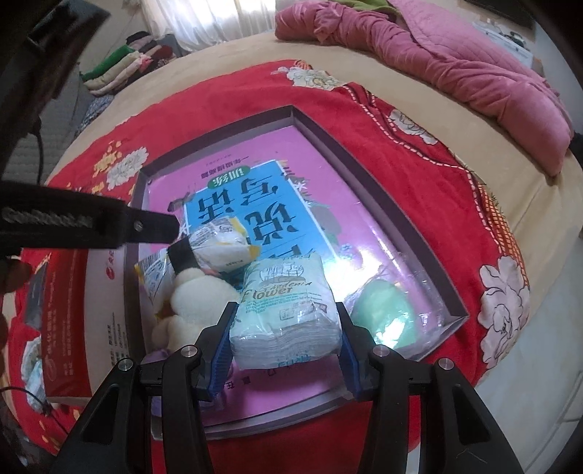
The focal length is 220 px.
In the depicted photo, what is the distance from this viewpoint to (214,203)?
0.22m

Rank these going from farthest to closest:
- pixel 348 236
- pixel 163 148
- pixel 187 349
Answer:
pixel 163 148 → pixel 348 236 → pixel 187 349

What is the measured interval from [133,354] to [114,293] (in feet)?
0.16

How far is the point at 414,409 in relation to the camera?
10.9 cm

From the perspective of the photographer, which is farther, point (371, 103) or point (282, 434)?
point (371, 103)

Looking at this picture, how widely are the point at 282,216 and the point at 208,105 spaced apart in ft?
1.12

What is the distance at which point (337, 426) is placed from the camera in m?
0.11

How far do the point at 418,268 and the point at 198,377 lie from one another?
0.506 ft

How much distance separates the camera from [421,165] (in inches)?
8.14

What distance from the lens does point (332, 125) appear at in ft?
0.84

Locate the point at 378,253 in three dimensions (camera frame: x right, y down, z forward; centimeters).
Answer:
(7.3, 0.3, 17.0)

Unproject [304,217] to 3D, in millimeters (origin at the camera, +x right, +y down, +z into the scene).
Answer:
(15, -28, 196)

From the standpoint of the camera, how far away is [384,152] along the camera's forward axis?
0.715ft

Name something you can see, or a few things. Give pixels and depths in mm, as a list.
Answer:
- pale green tissue pack (288, 310): 99 mm
- shallow grey tray (394, 204): 156 mm
- cream plush toy (197, 292): 138 mm

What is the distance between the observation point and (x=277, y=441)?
11.1 centimetres

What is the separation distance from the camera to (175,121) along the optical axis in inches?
14.20

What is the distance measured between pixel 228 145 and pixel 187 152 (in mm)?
56

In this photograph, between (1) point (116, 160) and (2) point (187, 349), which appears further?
(1) point (116, 160)
